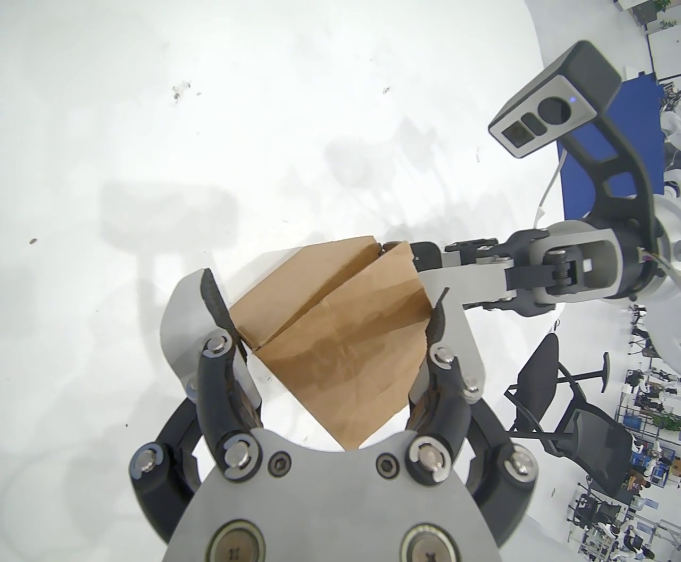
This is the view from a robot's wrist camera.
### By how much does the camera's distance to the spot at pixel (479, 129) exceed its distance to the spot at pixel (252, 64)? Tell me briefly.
Approximately 15 centimetres.

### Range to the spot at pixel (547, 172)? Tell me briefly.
Estimated at 43 centimetres.

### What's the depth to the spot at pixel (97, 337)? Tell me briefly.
Close to 13 centimetres.

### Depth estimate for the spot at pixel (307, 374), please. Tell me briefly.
The spot at pixel (307, 374) sits about 11 centimetres away.

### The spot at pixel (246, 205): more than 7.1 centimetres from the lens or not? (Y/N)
Y

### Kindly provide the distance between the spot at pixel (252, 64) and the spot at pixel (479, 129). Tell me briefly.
approx 28 centimetres

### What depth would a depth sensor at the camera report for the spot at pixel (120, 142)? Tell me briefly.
It's roughly 13 centimetres from the lens.

